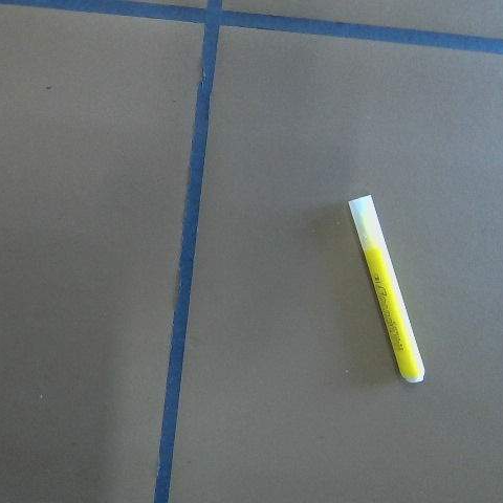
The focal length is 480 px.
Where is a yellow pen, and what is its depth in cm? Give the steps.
Position in the image: (386, 289)
Opposite edges: (359, 198), (415, 383)
Size in pixels = sqrt((415 - 359)^2 + (383 - 198)^2) = 193 px
Physical size ≈ 13.1 cm
Distance = focal length * physical size / size in pixels = 480 * 13.1 / 193 = 32.6 cm
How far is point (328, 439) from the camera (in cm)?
34.1
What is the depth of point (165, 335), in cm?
34.1
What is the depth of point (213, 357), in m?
0.341
